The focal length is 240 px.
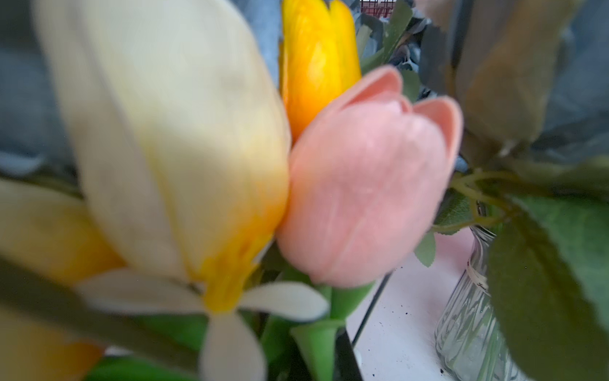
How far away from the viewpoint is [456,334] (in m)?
0.29

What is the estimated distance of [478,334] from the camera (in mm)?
269

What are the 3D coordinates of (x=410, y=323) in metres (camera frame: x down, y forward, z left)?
(0.197, 0.376, -0.169)

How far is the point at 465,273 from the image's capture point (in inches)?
10.94

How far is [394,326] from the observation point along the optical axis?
1.234 feet

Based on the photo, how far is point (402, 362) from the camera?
33.1 centimetres

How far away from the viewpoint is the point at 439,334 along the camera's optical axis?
0.32 metres

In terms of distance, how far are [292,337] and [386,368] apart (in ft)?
1.09

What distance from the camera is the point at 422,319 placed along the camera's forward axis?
1.245 feet

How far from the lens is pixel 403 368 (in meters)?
0.32

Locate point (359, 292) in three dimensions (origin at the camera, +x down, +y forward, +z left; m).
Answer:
(0.032, 0.082, -0.019)

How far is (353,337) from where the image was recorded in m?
0.37

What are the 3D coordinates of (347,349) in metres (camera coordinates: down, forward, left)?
(0.045, 0.074, -0.013)
